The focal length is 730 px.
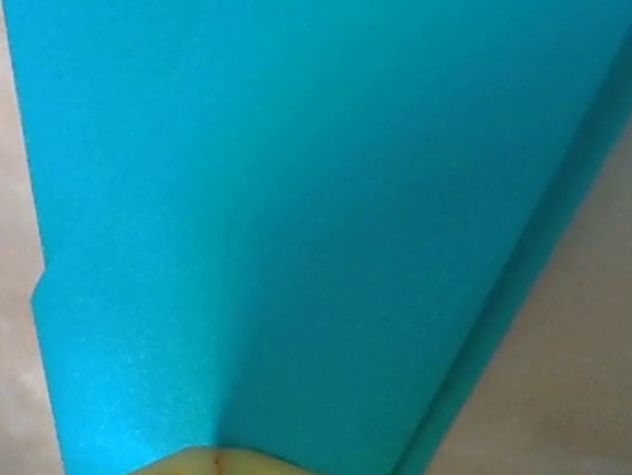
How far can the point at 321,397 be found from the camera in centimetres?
8.1

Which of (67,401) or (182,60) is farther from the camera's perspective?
(67,401)

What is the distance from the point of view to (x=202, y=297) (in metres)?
0.086

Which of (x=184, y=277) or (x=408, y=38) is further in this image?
(x=184, y=277)

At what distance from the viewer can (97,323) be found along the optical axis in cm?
9.9

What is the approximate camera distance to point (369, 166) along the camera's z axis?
0.227ft

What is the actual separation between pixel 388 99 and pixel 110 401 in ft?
0.205

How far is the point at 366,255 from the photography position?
7.2cm

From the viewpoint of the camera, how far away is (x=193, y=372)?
0.298 ft

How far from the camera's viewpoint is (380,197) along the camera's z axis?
70 mm

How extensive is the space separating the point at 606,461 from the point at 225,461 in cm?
4.1

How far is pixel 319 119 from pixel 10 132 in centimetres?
5.0

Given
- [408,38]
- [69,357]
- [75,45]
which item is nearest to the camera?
[408,38]

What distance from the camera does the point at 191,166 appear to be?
80 millimetres

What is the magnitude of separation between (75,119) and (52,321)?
0.033m

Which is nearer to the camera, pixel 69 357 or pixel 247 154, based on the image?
pixel 247 154

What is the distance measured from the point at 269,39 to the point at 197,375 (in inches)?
1.69

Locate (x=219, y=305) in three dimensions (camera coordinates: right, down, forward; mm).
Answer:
(-11, 8, 85)

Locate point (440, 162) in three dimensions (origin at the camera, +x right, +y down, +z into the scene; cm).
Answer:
(1.1, -0.7, 6.5)

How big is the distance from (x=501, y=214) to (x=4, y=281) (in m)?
0.079

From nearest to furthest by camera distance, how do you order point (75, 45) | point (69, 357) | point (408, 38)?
1. point (408, 38)
2. point (75, 45)
3. point (69, 357)

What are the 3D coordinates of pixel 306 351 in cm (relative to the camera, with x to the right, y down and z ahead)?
(-0.1, 1.2, 8.0)

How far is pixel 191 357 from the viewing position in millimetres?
90
